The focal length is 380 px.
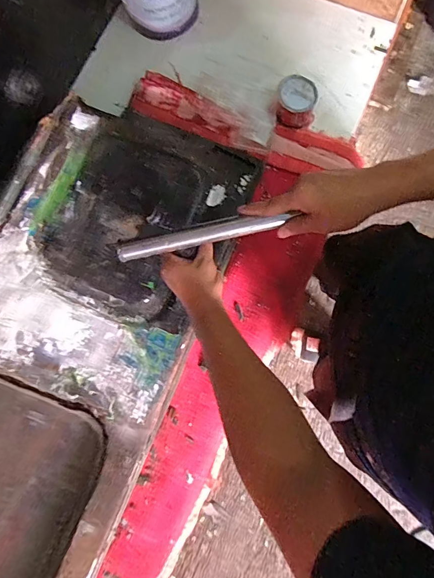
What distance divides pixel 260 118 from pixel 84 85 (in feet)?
1.258

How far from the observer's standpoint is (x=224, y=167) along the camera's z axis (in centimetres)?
62.3

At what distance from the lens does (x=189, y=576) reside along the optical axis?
1.278 meters

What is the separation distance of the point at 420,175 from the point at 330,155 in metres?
0.339

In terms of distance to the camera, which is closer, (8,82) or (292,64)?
(8,82)

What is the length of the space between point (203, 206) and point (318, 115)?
0.987ft

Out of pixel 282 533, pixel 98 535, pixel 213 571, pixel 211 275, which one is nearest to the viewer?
pixel 282 533

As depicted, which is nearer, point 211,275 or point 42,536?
point 211,275

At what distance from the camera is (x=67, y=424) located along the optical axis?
63.1 centimetres

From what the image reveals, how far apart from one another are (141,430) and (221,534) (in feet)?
2.924

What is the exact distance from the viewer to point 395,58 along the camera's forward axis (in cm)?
128.9

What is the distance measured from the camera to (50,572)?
60.0 cm

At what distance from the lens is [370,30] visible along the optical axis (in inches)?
26.94

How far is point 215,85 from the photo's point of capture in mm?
689

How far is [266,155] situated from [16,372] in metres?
0.534

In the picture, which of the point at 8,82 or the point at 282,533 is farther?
the point at 8,82

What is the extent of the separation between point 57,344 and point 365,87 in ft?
2.379

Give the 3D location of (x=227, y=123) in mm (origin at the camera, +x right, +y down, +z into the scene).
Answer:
(20, -306, 663)

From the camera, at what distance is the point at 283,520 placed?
335 millimetres

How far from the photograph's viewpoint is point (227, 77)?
2.325 ft

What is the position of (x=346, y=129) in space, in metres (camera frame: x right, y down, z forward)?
(0.252, -0.311, 0.679)

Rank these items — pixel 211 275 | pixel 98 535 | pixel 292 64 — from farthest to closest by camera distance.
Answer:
1. pixel 292 64
2. pixel 98 535
3. pixel 211 275

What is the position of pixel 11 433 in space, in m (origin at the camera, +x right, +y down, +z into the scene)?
(-0.306, 0.212, 0.641)
